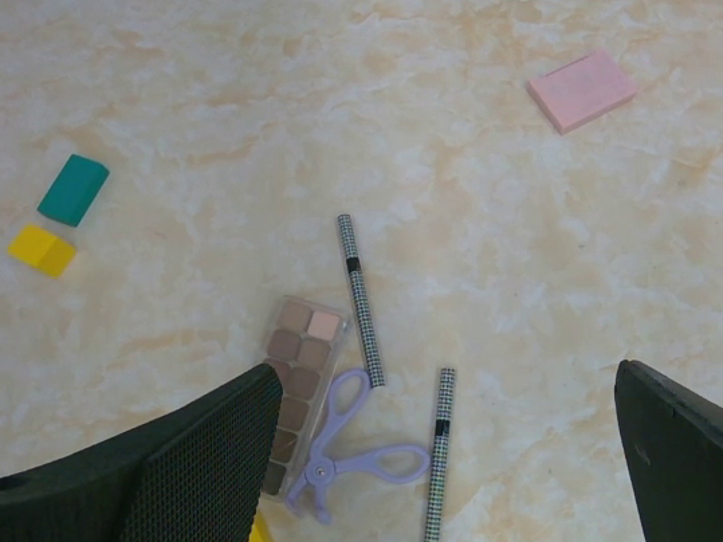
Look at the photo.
direction to move the teal block @ (75, 187) to reach the palette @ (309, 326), left or right: right
Sliding the palette over to the teal block @ (75, 187) would move it in the image in this vertical direction: up.
For the yellow block @ (36, 247) to end up where the palette @ (309, 326) is, the camera-frame move is 0.182 meters right, 0.054 meters down and 0.015 meters forward.
